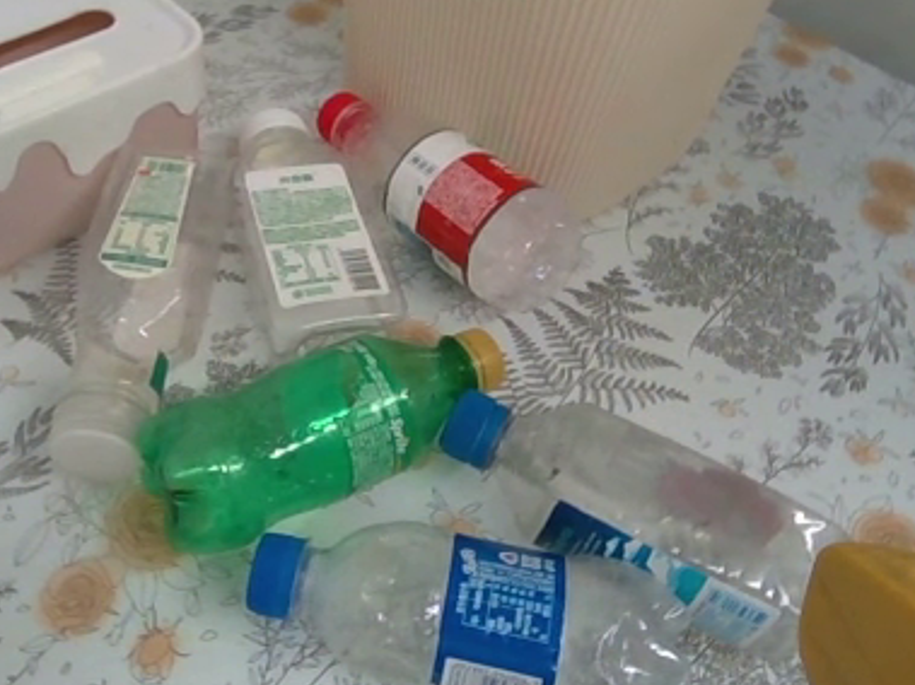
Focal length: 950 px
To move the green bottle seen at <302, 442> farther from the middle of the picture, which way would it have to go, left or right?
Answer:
left
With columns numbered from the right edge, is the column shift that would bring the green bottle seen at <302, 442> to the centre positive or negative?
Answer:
negative
